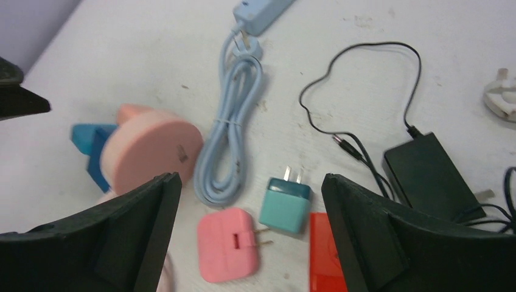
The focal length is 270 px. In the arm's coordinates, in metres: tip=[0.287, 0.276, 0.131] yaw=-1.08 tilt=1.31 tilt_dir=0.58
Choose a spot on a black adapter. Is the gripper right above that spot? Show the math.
Black adapter: pixel (432, 190)
Where the gripper would land: (289, 209)
Gap right in the image ≈ 0.115 m
Gap up in the image ≈ 0.007 m
Image right, in the arm's axes = (cos(yaw), sin(yaw)) = (cos(-1.08), sin(-1.08)) = (0.471, -0.882)
Image up, in the arm's axes = (-sin(yaw), cos(yaw)) = (0.882, 0.471)
Move = gap right · image right + gap up · image up = 0.115 · (0.471, -0.882) + 0.007 · (0.882, 0.471) = (0.060, -0.098) m
New position = tip + move = (0.287, 0.276) + (0.060, -0.098) = (0.347, 0.178) m
Length of the move = √(0.060² + (-0.098)²) = 0.115 m
Lined up (within 0.02 m)? 0.115 ≥ 0.02, so no
